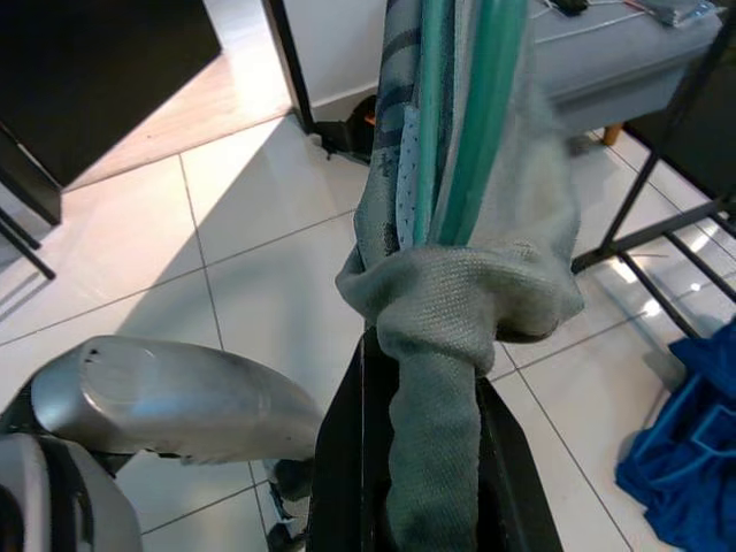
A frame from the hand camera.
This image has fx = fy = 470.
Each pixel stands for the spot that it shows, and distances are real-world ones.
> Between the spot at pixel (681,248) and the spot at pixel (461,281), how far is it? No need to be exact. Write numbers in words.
forty-six inches
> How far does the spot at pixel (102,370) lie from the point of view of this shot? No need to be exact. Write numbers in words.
twelve inches
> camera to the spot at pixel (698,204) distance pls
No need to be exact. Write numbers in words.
forty-three inches
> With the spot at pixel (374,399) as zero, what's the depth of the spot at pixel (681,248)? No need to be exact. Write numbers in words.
thirty-seven inches
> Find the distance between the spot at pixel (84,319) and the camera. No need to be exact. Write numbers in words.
forty-six inches
